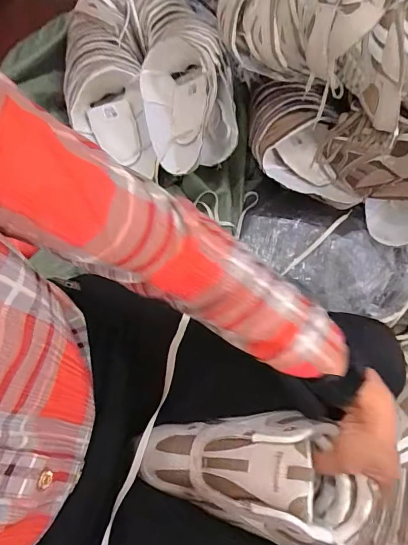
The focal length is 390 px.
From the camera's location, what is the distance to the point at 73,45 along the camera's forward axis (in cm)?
82.9

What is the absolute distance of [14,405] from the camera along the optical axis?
0.223m

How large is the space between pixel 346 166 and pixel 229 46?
306 mm

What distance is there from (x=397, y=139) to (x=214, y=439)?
0.528 metres

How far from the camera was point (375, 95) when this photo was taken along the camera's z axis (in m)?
0.579

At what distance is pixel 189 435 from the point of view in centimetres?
43.3

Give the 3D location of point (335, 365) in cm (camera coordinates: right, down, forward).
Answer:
(11.2, 7.9, 32.5)

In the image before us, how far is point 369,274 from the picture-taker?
712 millimetres

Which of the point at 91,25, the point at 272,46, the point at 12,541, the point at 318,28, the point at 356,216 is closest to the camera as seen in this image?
the point at 12,541

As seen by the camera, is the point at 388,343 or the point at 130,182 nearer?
the point at 130,182

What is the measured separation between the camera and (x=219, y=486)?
1.273 ft

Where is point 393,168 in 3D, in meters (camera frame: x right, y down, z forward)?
(0.307, -0.168, 0.611)

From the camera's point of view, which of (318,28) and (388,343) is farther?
(318,28)

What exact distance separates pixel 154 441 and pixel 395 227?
1.811 ft

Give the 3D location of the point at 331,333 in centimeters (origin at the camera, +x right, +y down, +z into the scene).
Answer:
(11.1, 5.3, 33.3)

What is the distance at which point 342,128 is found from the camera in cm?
69.9

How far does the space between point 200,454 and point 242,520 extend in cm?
7.3

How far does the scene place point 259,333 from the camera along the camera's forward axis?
1.060 ft

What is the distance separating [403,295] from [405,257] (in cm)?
7.3

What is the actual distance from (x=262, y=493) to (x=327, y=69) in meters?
0.591

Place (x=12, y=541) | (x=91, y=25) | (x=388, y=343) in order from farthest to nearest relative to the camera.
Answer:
(x=91, y=25) > (x=388, y=343) > (x=12, y=541)

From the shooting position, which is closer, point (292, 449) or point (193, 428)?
point (292, 449)

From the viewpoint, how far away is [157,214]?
0.264 meters
